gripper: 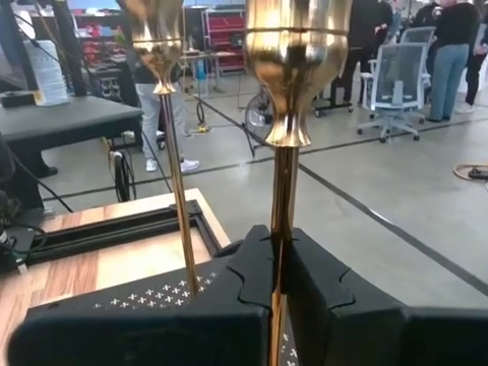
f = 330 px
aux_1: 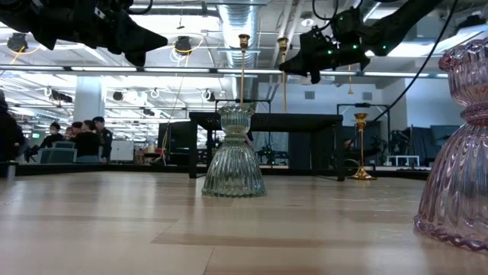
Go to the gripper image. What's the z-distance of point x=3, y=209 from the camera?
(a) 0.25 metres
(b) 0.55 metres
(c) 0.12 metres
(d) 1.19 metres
b
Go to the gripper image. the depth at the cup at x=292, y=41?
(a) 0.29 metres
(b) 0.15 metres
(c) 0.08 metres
c
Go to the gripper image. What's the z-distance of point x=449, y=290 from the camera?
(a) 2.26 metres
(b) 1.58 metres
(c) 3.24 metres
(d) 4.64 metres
b
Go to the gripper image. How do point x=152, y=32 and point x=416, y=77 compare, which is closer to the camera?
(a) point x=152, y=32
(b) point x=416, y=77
a
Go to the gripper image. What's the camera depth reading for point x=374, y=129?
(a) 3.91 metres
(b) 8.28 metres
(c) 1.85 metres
a
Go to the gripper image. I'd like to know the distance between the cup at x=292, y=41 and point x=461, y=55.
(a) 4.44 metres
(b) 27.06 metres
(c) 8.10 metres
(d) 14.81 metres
a
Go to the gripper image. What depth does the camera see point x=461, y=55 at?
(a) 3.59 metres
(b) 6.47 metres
a
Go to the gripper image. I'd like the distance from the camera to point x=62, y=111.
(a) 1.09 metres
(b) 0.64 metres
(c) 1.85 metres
a
